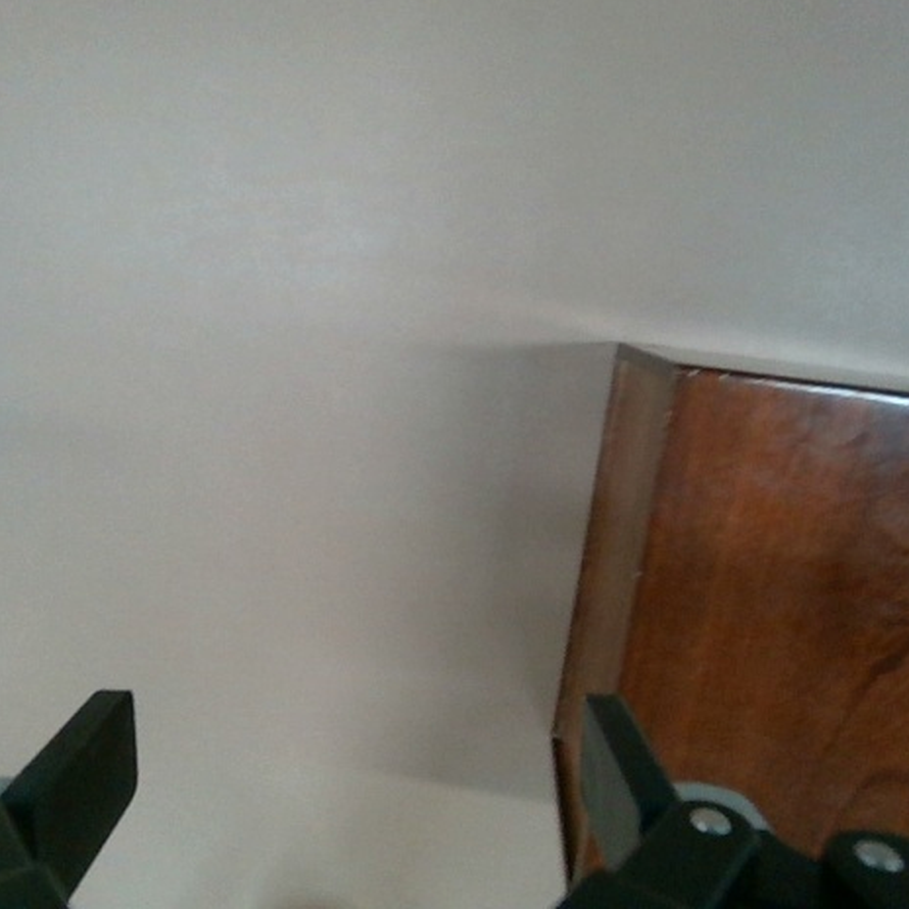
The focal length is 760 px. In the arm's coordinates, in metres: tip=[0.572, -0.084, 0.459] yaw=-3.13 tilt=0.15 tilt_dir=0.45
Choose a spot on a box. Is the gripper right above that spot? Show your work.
Box: at (810, 616)
Going straight down, the gripper lands at: (469, 437)
Offset right in the picture ≈ 0.190 m
Offset up in the picture ≈ -0.067 m
Picture right, in the arm's axes = (cos(yaw), sin(yaw)) = (cos(-3.13), sin(-3.13)) = (-1.000, -0.012)
Picture up, in the arm's axes = (-sin(yaw), cos(yaw)) = (0.012, -1.000)
Move = offset right × picture right + offset up × picture up = 0.190 × (-1.000, -0.012) + (-0.067) × (0.012, -1.000) = (-0.191, 0.065) m
Target = tip + move = (0.572, -0.084) + (-0.191, 0.065) = (0.381, -0.019) m
Length of the move = √((-0.191)² + 0.065²) = 0.202 m
Lined up (within 0.02 m)? 0.202 ≥ 0.02, so no
